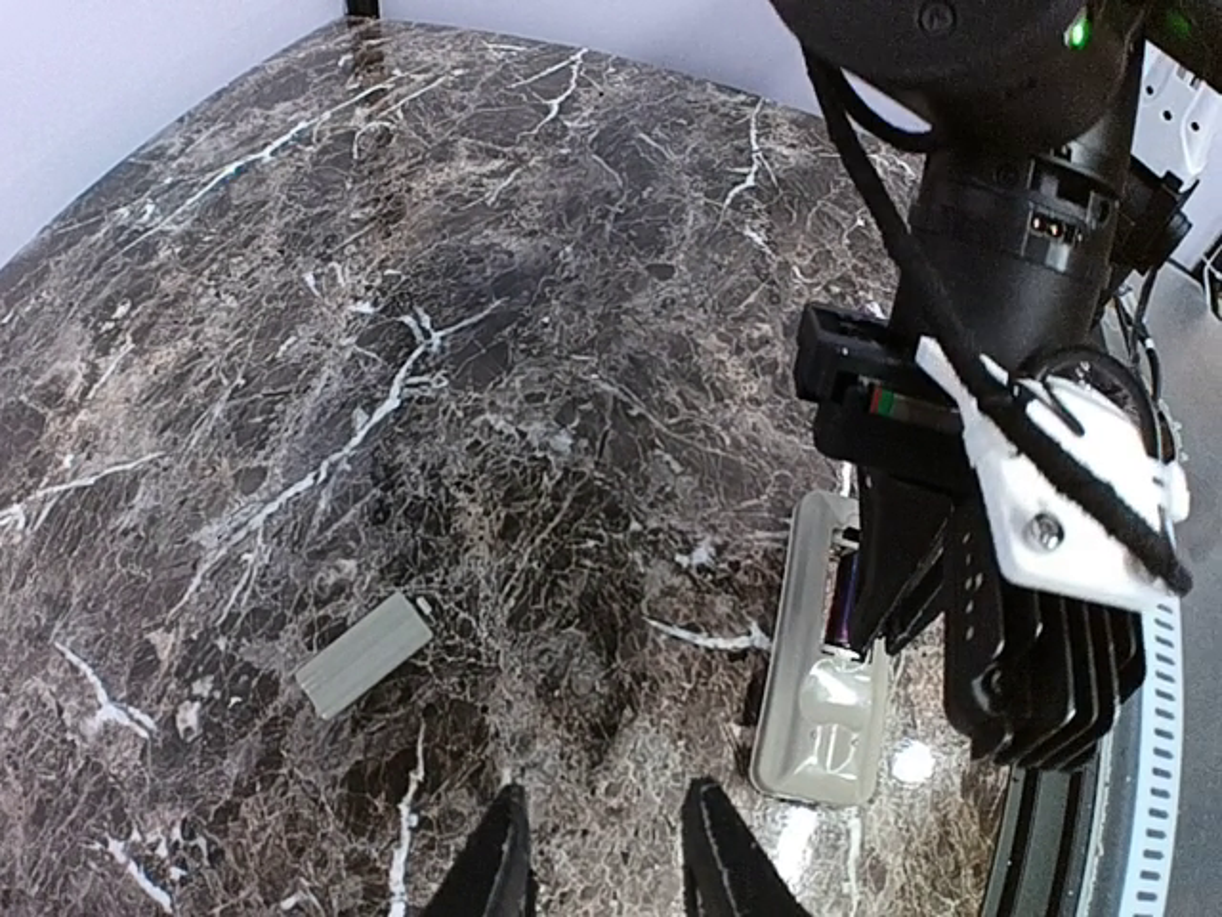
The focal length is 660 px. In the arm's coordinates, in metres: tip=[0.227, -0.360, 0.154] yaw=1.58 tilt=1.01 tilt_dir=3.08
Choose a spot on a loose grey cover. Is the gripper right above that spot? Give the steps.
Loose grey cover: at (367, 652)
Spot straight below the gripper: (566, 832)
Error right in the image ≈ -0.076 m
Error up in the image ≈ 0.064 m
Image right, in the arm's axes = (cos(yaw), sin(yaw)) = (cos(1.58), sin(1.58)) = (-0.009, 1.000)
Image up, in the arm's axes = (-sin(yaw), cos(yaw)) = (-1.000, -0.009)
Move = error right × image right + error up × image up = -0.076 × (-0.009, 1.000) + 0.064 × (-1.000, -0.009) = (-0.063, -0.077) m
Goal = tip + move = (0.227, -0.360) + (-0.063, -0.077) = (0.164, -0.437) m
Distance to move = √((-0.063)² + (-0.077)²) = 0.099 m
Lined up (within 0.02 m)? 0.099 ≥ 0.02, so no
